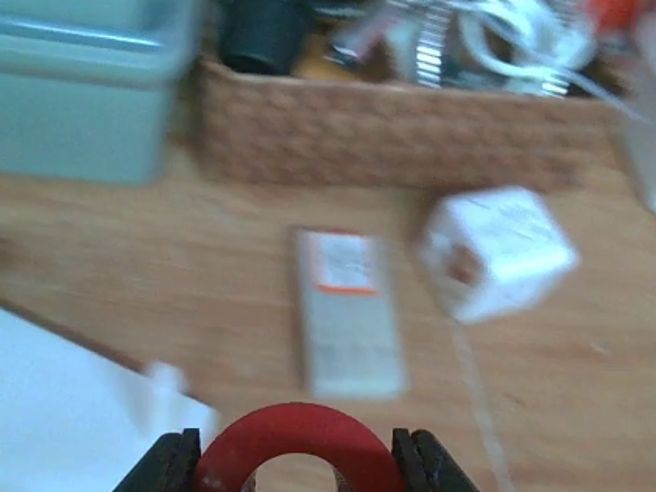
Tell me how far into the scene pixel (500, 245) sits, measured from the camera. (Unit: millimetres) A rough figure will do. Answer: Looks like 328 mm.
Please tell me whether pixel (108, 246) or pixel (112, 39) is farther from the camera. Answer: The farther one is pixel (108, 246).
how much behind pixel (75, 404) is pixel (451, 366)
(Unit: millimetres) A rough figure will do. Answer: It's 78 mm deeper.
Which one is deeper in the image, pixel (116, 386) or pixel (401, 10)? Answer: Pixel (401, 10) is further.
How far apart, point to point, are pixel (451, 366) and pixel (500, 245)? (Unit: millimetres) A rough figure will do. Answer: Roughly 73 mm in a straight line.
